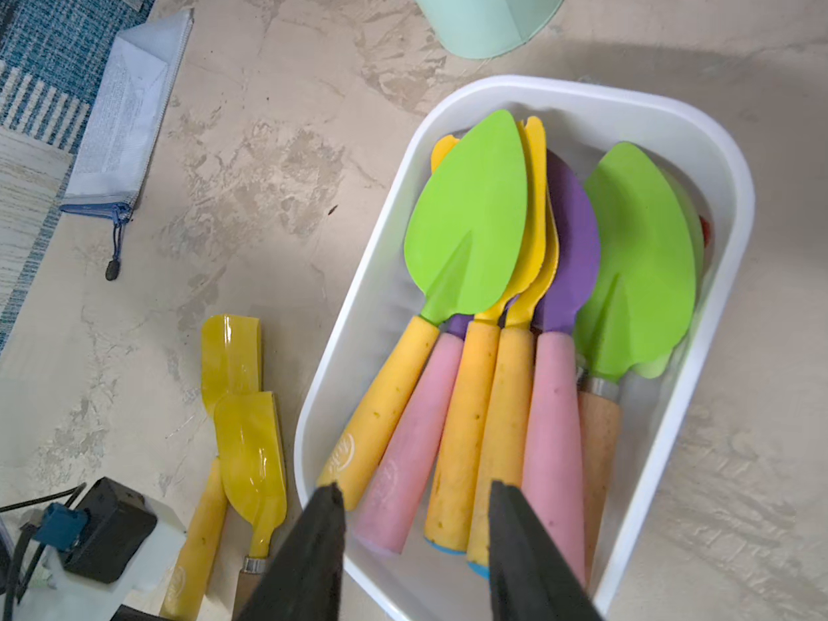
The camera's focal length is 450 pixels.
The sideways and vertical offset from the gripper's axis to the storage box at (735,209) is 12.6 centimeters to the right and 2.5 centimeters up.
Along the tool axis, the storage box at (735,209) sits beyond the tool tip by 10.5 centimeters.
